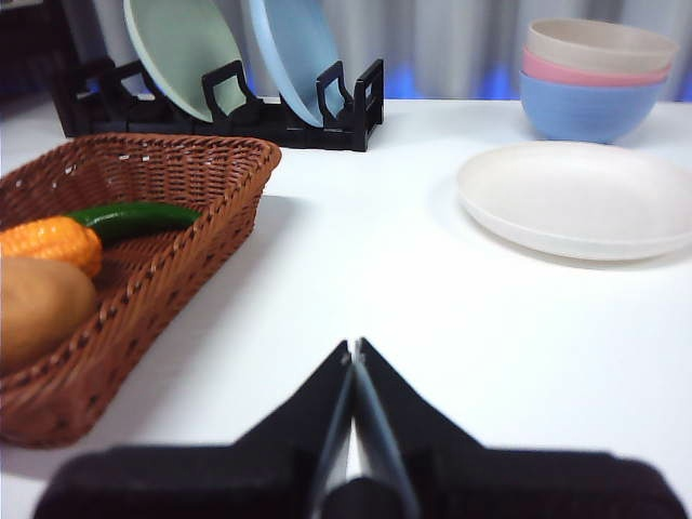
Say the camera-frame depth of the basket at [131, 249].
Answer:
0.374 meters
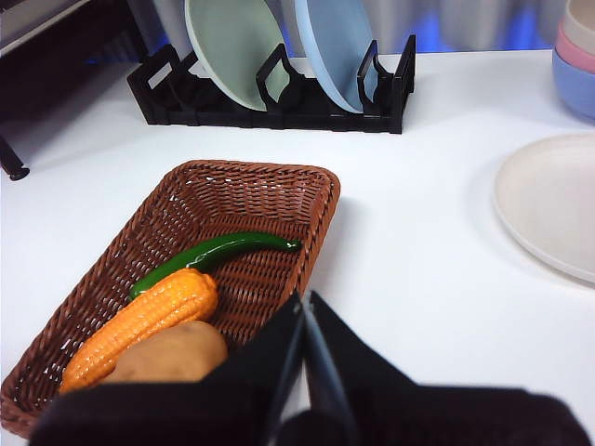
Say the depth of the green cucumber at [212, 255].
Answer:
0.401 meters
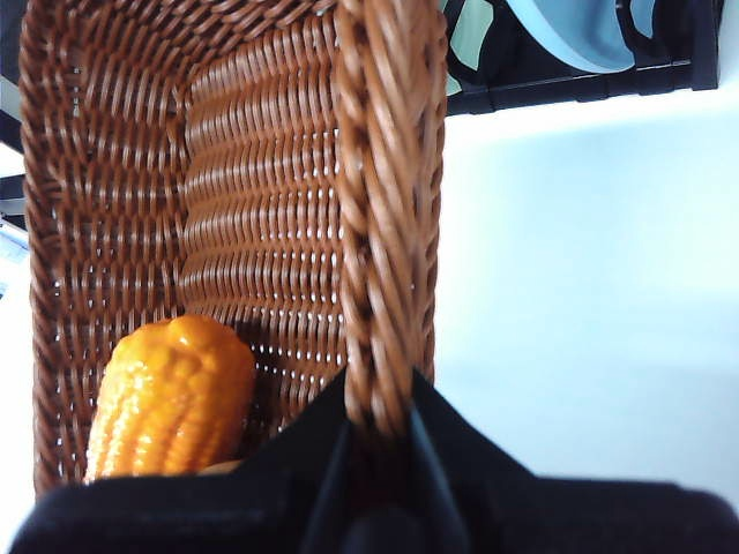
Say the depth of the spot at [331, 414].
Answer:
0.100 meters
